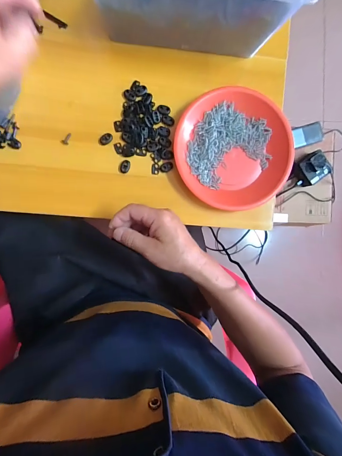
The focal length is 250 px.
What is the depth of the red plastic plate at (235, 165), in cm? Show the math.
Endpoints: (233, 86), (233, 211)
Physical span ≈ 20.6 cm
Span in pixels = 211 − 86 = 125 px
Depth = focal length × physical span ÷ span in pixels = 250 × 20.6 ÷ 125 = 41.2 cm
